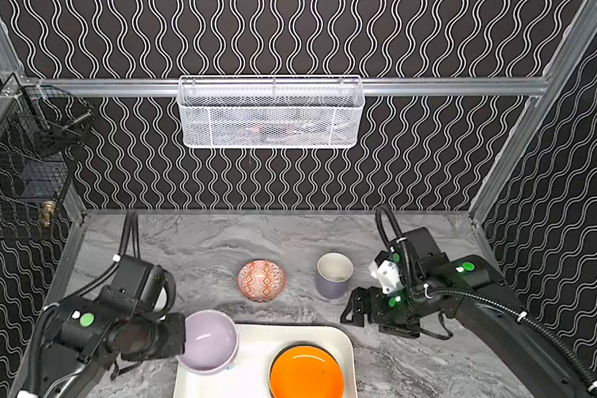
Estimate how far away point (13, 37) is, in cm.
88.0
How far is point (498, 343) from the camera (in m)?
0.51
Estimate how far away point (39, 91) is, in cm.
93.0
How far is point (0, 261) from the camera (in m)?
0.90
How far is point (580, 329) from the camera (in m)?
0.86
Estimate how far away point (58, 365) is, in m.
0.45
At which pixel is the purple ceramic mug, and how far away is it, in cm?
(334, 270), 105.0 cm
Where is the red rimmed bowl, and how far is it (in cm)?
(264, 282), 105.6 cm
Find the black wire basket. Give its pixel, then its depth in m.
(21, 177), 0.925 m
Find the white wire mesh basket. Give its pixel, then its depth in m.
(270, 112), 0.617 m
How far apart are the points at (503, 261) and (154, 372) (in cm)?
96.2
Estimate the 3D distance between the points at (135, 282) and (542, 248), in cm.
93.6
